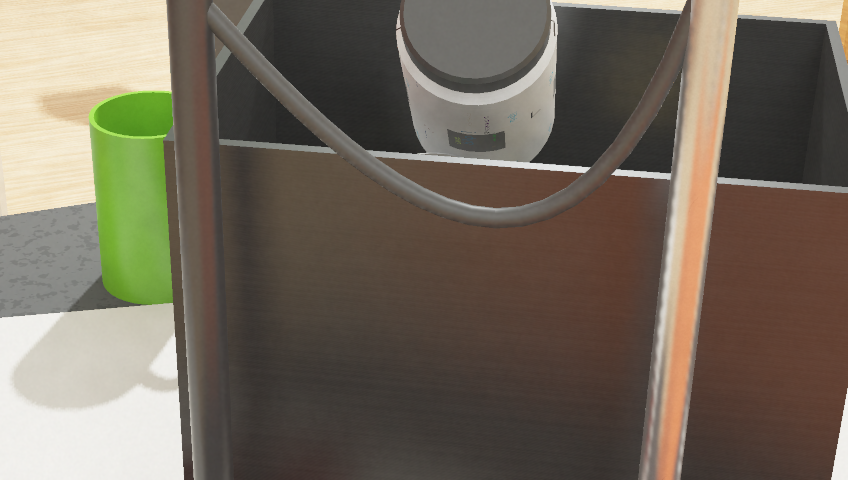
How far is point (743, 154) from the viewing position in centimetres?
86.3

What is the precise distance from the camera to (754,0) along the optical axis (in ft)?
12.763

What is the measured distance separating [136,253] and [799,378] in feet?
1.438

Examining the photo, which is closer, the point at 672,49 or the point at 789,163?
the point at 672,49

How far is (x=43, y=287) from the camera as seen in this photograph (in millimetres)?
1005

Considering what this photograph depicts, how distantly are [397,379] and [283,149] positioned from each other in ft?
0.400

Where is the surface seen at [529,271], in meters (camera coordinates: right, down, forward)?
(0.045, 0.014, 0.691)

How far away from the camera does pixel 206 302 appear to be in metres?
0.666

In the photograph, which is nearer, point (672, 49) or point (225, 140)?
point (672, 49)

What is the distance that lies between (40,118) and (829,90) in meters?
2.603

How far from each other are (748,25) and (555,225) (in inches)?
8.43

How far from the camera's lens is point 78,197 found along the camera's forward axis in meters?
2.907

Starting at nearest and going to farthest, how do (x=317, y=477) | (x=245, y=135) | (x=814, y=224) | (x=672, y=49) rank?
(x=672, y=49) < (x=814, y=224) < (x=317, y=477) < (x=245, y=135)

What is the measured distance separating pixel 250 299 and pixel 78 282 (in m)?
0.327

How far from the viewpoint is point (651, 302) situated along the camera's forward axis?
0.690 metres

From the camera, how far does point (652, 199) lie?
26.25 inches

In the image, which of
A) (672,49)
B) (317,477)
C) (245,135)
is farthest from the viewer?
(245,135)

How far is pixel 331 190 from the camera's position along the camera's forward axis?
68.4cm

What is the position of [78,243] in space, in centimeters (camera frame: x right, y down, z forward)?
(-22.7, 0.2, 105.6)

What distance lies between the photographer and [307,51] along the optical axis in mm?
867

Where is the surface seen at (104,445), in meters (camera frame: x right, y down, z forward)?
(-0.171, 0.110, 0.860)

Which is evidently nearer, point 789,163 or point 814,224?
point 814,224

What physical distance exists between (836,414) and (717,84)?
0.642 feet
